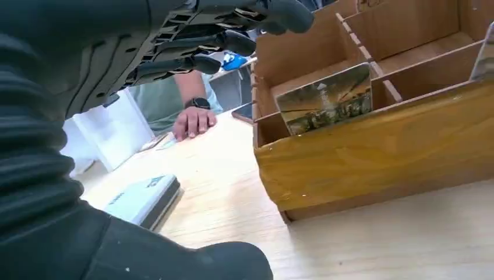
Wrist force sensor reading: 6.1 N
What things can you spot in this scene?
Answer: I can see a robotic hand, a wooden organiser with compartments, picture cards, a flat box-like object on a table, and a person's hand and wrist with a watch.
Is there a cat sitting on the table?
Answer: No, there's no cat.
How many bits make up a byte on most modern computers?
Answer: Eight bits
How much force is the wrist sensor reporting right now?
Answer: The wrist force sensor is reporting 6.1 N.
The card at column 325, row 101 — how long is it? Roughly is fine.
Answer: 53 millimeters
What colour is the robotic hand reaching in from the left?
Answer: Black
